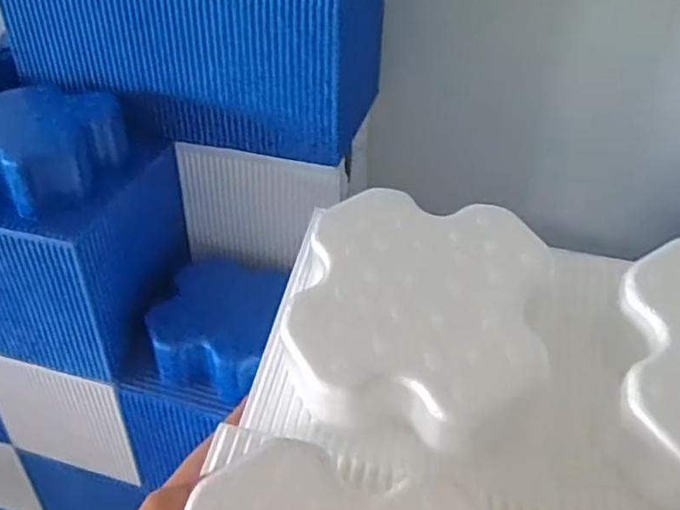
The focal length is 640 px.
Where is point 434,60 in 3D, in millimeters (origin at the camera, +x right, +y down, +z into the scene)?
(90, -187, 609)

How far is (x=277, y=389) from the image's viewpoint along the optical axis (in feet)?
1.07

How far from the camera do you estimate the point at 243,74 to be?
505mm

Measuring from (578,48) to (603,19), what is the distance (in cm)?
3.1

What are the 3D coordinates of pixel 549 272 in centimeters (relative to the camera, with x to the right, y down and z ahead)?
(9.9, 0.8, 30.9)

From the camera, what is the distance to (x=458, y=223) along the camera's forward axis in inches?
12.73

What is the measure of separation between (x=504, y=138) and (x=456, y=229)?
347 millimetres

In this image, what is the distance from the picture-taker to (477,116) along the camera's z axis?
632mm

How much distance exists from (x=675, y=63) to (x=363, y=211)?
385mm

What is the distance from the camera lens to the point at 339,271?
0.31m

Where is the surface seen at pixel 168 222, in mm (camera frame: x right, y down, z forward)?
(-156, -30, 567)

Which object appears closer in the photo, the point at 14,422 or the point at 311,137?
the point at 311,137

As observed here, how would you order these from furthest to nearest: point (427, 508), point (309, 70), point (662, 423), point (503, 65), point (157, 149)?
point (503, 65) → point (157, 149) → point (309, 70) → point (662, 423) → point (427, 508)

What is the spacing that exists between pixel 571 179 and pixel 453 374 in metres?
0.41

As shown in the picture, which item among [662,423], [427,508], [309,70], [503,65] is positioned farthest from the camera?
[503,65]

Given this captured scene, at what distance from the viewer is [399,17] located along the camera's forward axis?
0.59m

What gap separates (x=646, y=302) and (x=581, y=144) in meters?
0.35

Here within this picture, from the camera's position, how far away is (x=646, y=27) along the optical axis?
544 mm

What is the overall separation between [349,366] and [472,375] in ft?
0.17

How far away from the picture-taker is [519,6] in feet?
1.85

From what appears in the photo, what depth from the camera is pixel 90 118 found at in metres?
0.48

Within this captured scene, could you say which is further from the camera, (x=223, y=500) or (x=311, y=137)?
(x=311, y=137)

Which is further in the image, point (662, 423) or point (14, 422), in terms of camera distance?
point (14, 422)
